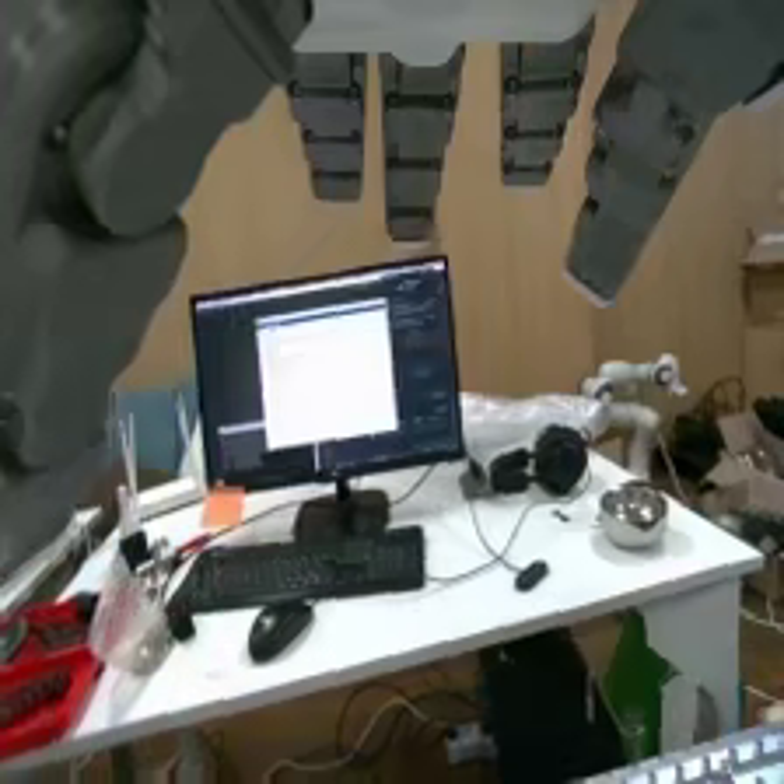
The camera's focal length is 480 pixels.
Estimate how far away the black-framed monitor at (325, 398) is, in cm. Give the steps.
Actual size ~ 54.0 cm
Edge pixels: (200, 410), (458, 386)
Apparent size = sqrt((458 - 200)**2 + (410 - 386)**2) = 259 px
Distance = focal length * actual size / apparent size = 480 * 54.0 / 259 = 100.1 cm
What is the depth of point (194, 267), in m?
2.59
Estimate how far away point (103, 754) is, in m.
1.53
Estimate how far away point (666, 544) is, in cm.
80.3
